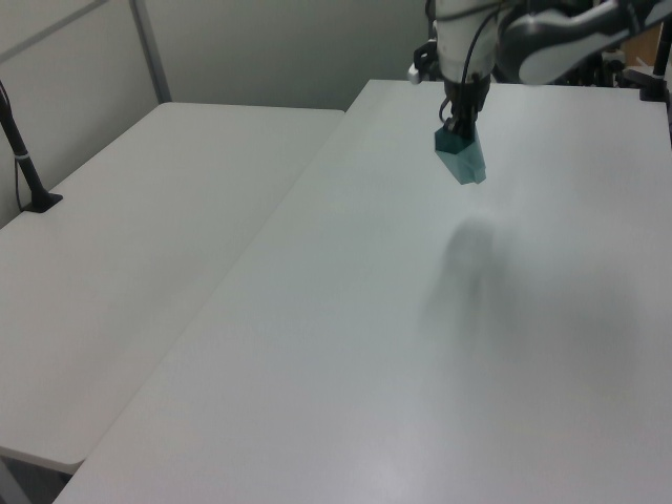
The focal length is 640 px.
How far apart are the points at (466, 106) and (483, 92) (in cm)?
4.4
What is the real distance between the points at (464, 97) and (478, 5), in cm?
19.1
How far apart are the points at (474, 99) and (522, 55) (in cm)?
20.0
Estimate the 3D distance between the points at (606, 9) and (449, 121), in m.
0.324
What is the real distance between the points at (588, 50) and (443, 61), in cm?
22.2
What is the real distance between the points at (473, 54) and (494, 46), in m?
0.042
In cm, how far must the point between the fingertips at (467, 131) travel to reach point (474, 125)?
2.4
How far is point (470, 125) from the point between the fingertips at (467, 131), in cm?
4.2
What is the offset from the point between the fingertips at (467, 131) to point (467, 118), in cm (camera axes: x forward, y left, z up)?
-6.6, 1.3, 1.2
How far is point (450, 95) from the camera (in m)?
1.056
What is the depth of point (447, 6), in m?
0.883
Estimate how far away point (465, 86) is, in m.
1.018
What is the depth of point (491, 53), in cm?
96.6
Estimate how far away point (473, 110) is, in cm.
109.8
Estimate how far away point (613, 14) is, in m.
0.805
